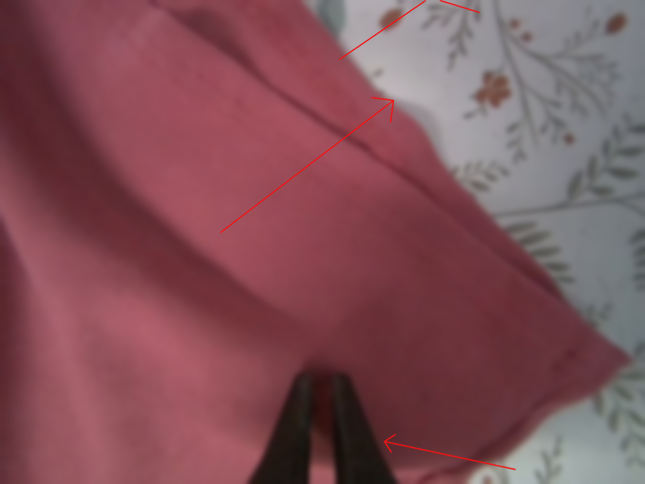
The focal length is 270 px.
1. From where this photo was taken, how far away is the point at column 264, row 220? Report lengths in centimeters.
10.0 centimeters.
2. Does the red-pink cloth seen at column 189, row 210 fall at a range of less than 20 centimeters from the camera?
Yes.
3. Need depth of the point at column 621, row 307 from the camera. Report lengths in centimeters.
10.0 centimeters.
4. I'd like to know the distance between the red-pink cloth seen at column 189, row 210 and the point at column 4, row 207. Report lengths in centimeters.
5.6 centimeters.
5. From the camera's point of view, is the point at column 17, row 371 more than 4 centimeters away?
Yes.
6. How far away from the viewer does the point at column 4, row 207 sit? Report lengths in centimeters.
8.8 centimeters.
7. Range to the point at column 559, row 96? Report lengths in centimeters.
10.1 centimeters.
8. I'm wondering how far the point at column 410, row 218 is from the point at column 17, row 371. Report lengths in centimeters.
14.6 centimeters.
